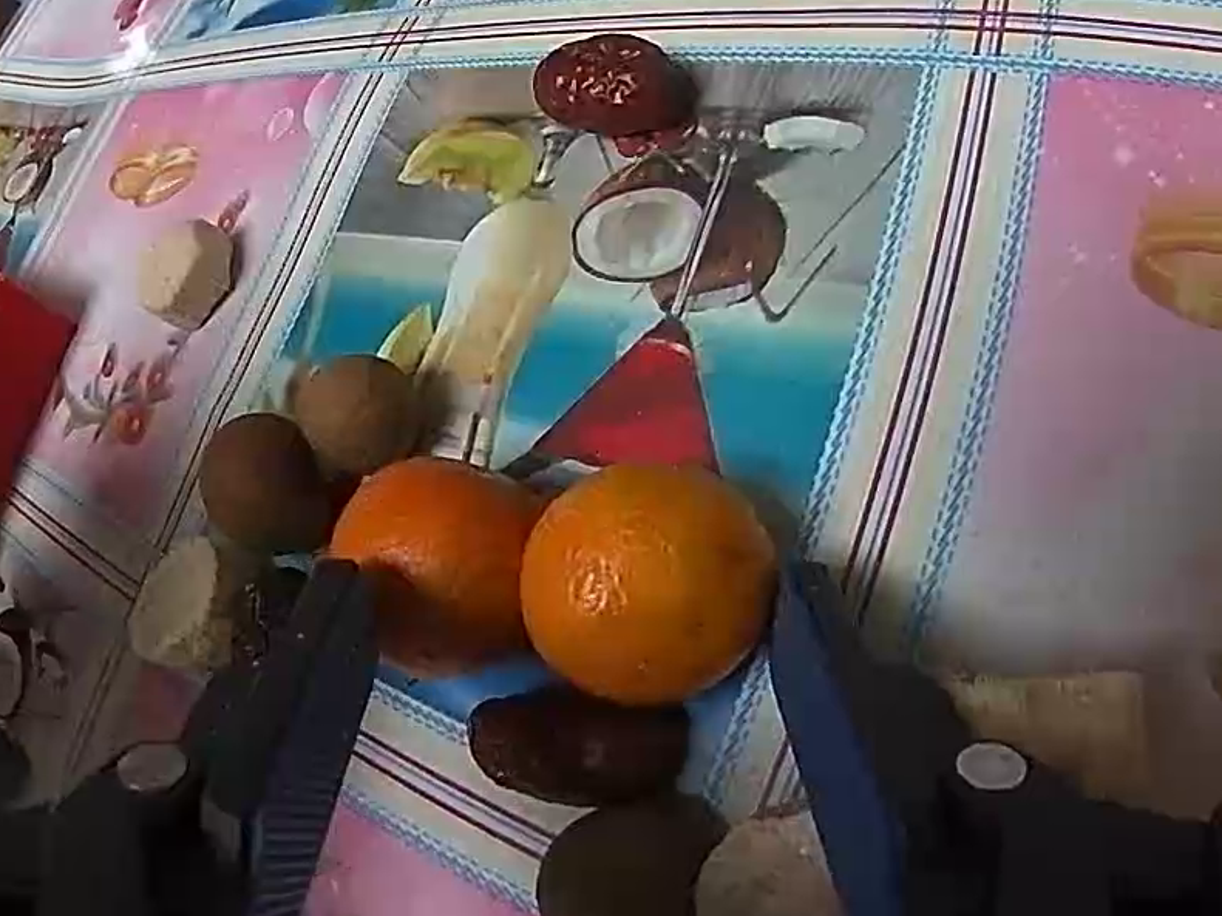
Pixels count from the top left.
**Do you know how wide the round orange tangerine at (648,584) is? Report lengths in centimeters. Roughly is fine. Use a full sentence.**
The width across the round orange tangerine at (648,584) works out to 3 centimetres.

